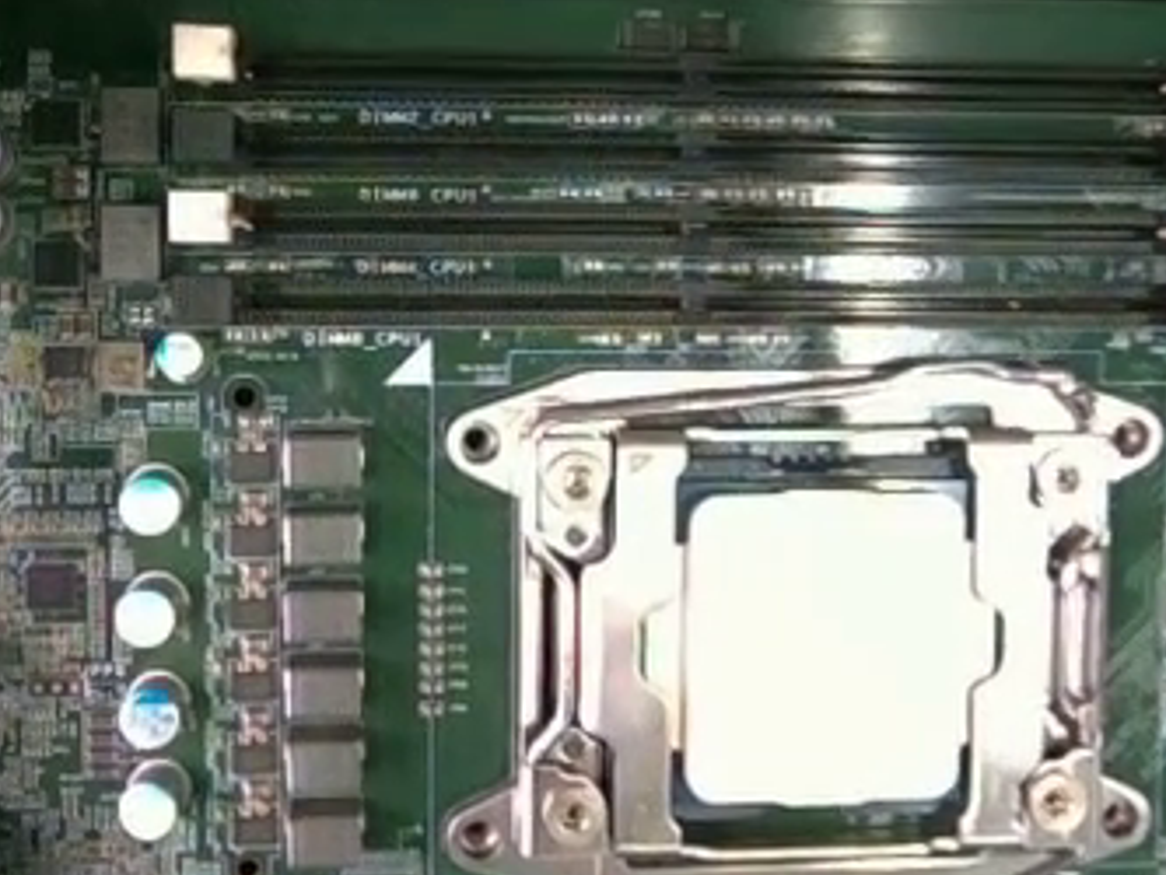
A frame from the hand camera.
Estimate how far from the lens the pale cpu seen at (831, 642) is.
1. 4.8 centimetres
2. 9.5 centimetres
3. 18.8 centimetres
3.
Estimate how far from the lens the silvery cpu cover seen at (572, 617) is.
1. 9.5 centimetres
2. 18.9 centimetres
2.
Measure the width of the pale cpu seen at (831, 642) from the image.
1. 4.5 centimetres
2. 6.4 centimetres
1.
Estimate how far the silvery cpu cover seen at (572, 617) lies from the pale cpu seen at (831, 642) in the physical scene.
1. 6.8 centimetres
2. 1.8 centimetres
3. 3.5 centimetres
3.
